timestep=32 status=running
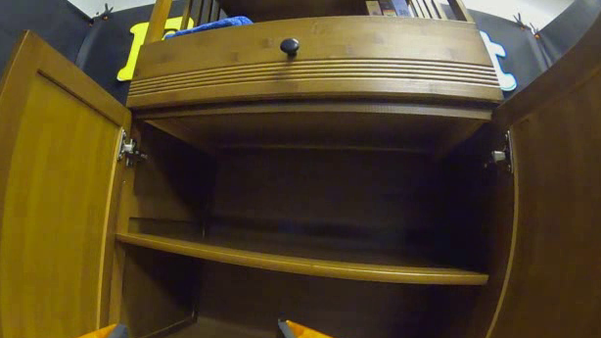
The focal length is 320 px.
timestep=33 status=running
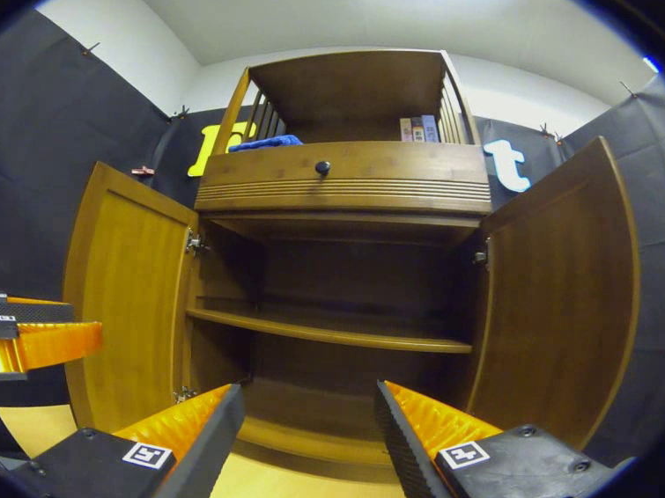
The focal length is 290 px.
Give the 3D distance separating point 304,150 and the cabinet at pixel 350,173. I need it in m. Around 0.115 m
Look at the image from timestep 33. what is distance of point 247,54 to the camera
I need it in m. Around 1.915 m
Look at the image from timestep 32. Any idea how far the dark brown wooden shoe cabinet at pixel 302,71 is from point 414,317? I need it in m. Around 0.643 m
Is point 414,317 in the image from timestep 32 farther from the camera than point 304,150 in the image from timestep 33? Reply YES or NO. YES
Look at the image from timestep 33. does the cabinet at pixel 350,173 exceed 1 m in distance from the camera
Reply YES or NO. NO
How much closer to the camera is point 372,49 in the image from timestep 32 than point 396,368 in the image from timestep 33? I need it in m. 0.332 m
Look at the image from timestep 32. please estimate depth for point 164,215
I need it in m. Around 0.543 m
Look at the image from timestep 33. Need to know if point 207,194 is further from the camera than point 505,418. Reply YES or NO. YES
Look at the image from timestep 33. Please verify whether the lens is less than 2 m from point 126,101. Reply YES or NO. YES
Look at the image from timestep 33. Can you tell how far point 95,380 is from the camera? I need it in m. Around 0.259 m
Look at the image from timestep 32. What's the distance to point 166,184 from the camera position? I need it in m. Around 0.548 m
